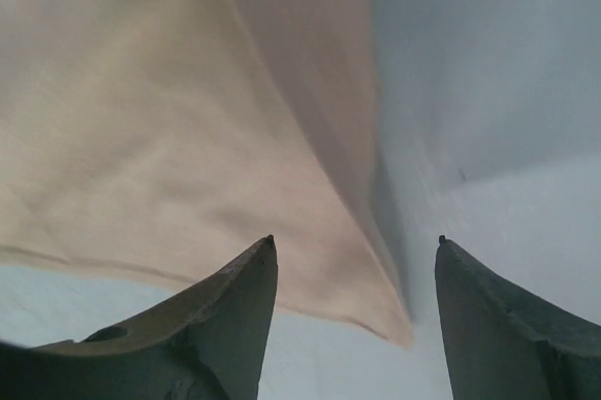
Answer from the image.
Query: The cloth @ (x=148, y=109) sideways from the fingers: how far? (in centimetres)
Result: left: 8.1 centimetres
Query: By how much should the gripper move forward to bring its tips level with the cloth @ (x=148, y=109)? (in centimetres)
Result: 5.5 centimetres
